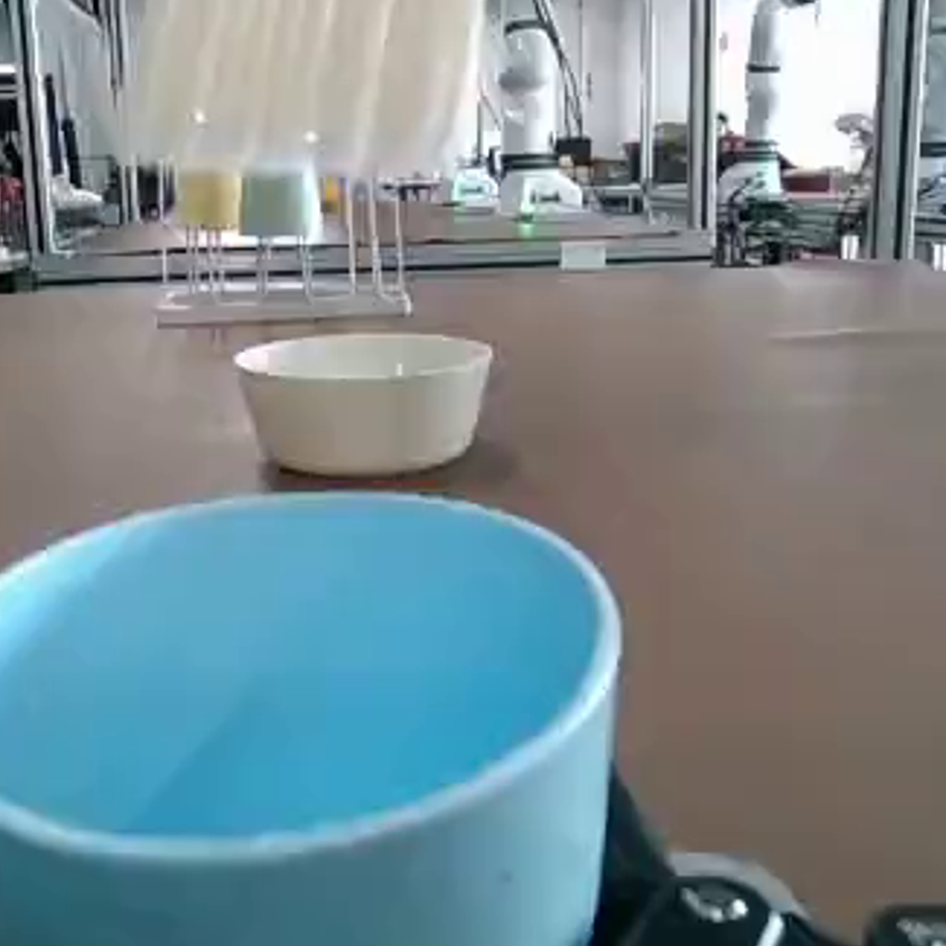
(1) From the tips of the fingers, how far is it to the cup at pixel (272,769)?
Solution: That's about 1.0 cm.
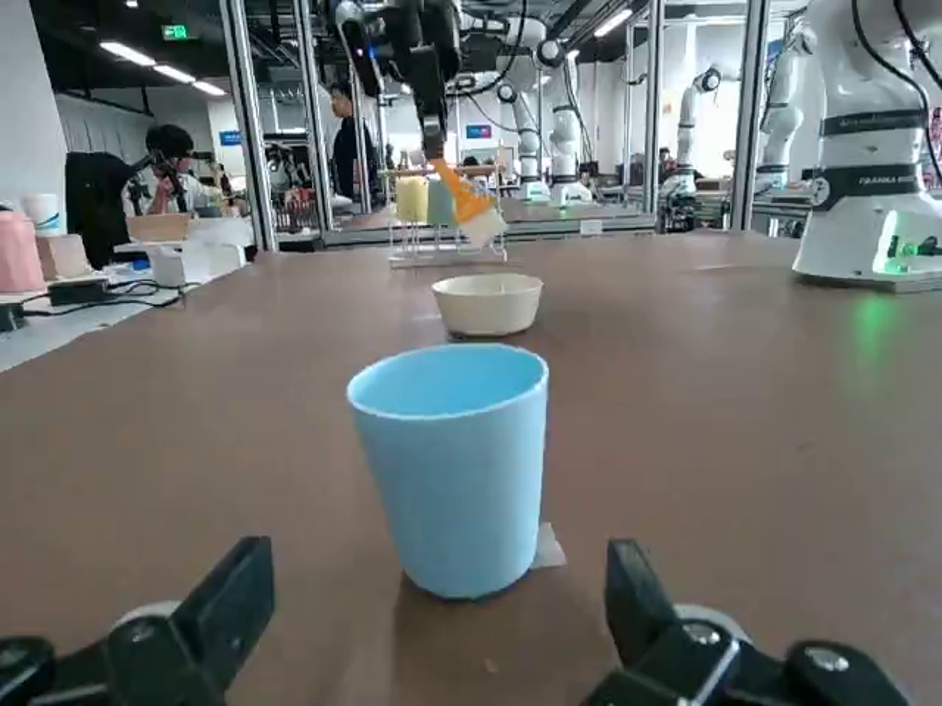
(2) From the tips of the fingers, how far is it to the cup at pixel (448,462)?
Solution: That's about 4.4 cm.
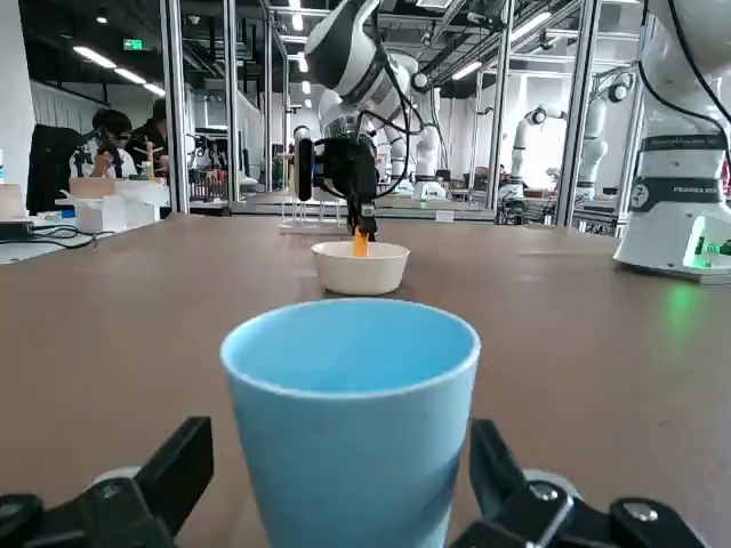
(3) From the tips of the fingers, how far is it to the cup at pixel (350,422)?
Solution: That's about 5.4 cm.
